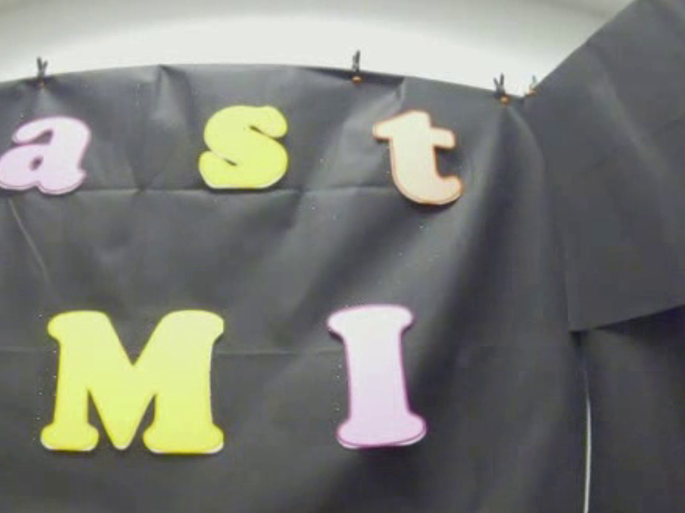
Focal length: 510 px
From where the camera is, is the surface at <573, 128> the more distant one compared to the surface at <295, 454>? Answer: yes
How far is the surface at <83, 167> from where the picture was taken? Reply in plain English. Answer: The distance between the lens and the surface at <83, 167> is 0.980 m.
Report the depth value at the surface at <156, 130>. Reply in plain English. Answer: As far as I can tell, the surface at <156, 130> is 1.042 m from the camera.
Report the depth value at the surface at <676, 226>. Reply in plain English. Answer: From where the picture was taken, the surface at <676, 226> is about 0.781 m away.
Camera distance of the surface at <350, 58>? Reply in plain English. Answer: The depth at the surface at <350, 58> is 1.303 m.
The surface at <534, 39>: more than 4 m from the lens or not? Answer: no
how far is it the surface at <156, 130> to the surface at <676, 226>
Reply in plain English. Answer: Going straight from the surface at <156, 130> to the surface at <676, 226> covers 1.071 m.
